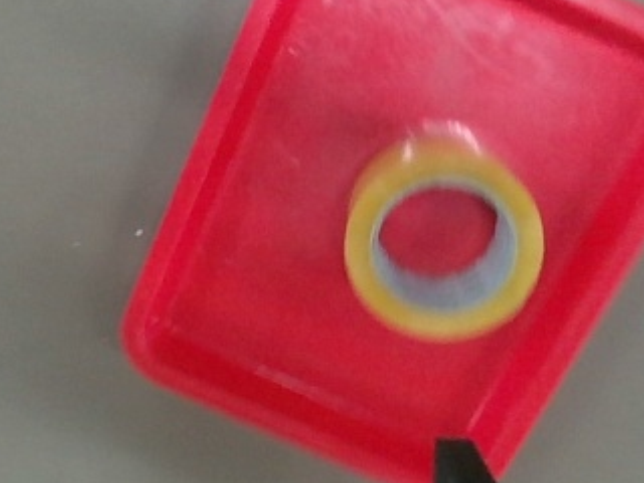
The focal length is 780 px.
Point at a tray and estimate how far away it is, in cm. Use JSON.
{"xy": [258, 89], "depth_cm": 47.9}
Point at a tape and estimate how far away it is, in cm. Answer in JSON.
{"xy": [443, 236], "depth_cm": 49.3}
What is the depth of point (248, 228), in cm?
50.7
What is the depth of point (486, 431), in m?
0.51
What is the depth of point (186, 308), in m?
0.53
